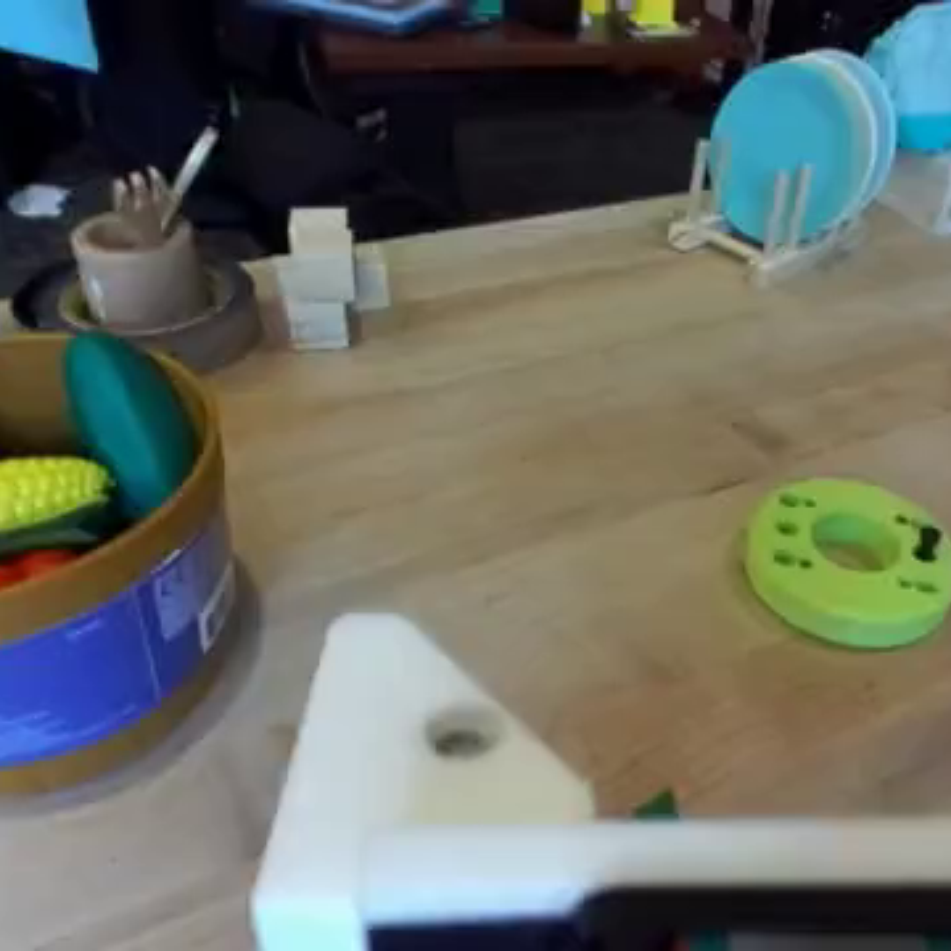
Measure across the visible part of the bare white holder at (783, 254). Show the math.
Actual size ≈ 7.3 cm
Edges: (750, 279), (786, 172)
Apparent size = √((786 - 750)² + (279 - 172)²) = 113 px
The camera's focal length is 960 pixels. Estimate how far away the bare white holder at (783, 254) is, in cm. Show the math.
Depth = focal length · actual size / apparent size = 960 · 7.3 / 113 = 62.0 cm
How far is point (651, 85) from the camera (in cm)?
380.8
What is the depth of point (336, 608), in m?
0.389
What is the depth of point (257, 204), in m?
1.860
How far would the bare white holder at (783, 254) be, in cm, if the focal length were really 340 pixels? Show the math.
Depth = focal length · actual size / apparent size = 340 · 7.3 / 113 = 22.0 cm
